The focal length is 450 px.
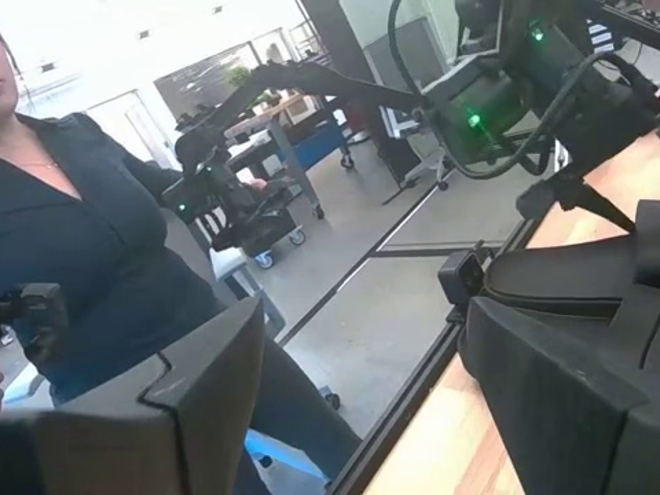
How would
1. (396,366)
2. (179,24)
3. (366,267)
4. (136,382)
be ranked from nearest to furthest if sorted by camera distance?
(136,382), (396,366), (366,267), (179,24)

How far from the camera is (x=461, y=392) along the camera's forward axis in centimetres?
41.1

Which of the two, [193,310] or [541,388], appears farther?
[193,310]

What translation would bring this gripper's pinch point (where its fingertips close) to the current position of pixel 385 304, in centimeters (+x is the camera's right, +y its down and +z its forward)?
(27.6, 27.6, 221.2)

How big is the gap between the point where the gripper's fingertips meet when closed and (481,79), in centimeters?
30.7

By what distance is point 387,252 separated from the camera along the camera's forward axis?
2871 millimetres

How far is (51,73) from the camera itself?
3.873 meters

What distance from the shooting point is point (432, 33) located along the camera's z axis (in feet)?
11.110

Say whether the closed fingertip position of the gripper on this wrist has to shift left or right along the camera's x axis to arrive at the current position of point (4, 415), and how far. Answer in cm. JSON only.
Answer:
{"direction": "left", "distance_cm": 3.7}

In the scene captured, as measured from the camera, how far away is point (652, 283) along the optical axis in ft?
1.166

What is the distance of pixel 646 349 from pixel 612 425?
0.962 feet

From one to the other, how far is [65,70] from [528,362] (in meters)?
4.764

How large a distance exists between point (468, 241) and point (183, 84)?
3.264 m

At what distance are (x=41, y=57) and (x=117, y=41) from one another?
633mm

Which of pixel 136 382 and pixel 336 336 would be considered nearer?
pixel 136 382

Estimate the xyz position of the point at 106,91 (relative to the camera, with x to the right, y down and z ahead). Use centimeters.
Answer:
(-203.3, -141.9, 406.8)

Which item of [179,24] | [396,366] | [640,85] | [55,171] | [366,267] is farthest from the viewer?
[179,24]

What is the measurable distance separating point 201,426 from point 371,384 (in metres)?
1.862

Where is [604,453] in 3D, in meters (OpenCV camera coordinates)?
(0.038, 0.029, 0.062)

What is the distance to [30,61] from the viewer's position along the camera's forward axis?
3.793 meters

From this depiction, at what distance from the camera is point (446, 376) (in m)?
0.440

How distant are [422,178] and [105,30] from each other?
3116 mm

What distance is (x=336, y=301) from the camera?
2.617m

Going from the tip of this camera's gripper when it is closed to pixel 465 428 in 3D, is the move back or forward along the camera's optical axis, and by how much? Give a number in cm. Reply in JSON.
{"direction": "forward", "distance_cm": 26.6}

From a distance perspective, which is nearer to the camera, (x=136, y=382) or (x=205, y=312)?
(x=136, y=382)

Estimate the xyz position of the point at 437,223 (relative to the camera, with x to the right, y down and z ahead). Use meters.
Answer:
(0.678, -0.151, 2.827)

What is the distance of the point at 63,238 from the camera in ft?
1.920
